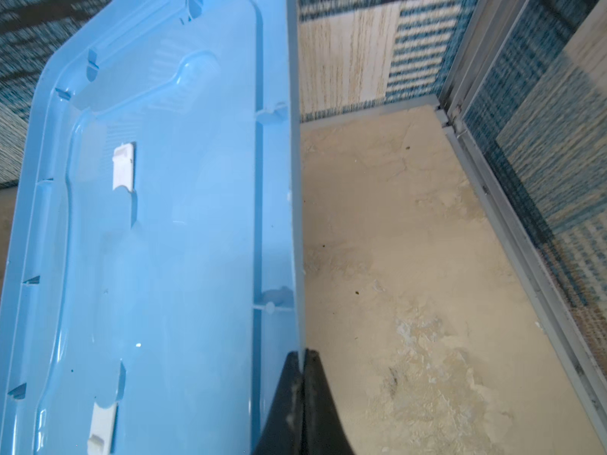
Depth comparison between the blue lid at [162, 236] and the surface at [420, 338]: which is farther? Farther: the surface at [420, 338]
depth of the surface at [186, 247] 131 mm or so.
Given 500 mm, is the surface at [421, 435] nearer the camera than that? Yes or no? yes
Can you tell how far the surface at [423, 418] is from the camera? I'd estimate 217 mm.
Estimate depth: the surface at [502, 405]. 216 mm from the camera.
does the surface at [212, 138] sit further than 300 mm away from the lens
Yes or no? no
